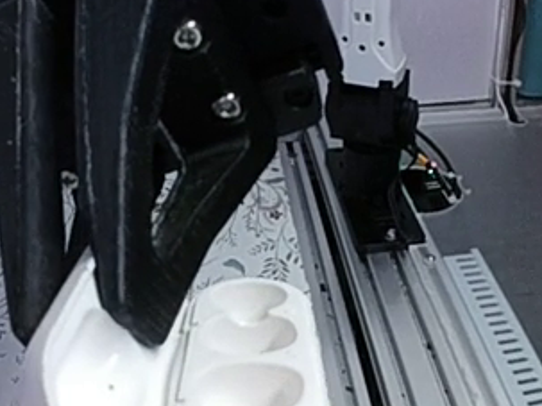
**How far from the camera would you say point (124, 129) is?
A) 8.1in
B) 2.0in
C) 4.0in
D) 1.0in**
C

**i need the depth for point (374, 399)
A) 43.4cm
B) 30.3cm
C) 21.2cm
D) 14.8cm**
A

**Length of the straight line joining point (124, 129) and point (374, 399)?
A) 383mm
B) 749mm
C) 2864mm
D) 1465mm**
A

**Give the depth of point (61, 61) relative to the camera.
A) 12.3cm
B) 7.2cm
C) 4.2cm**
A

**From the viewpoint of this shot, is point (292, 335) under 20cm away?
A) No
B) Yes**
B

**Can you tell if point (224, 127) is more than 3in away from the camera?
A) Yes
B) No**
A

